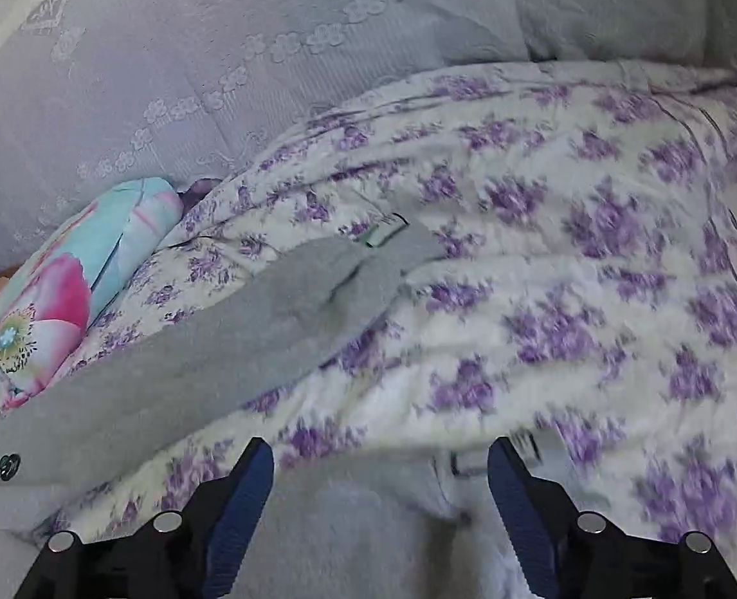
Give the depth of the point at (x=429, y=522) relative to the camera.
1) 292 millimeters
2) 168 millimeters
2) 168 millimeters
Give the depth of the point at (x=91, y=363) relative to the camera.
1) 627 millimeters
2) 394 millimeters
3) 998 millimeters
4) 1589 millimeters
2) 394 millimeters
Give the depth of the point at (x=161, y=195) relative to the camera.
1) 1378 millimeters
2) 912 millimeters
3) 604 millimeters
3) 604 millimeters
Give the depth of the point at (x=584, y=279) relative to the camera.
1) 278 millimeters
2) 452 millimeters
1) 278 millimeters
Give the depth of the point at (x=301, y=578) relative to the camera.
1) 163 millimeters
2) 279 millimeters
1) 163 millimeters
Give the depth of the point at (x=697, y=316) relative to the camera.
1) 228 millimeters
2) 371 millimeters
1) 228 millimeters
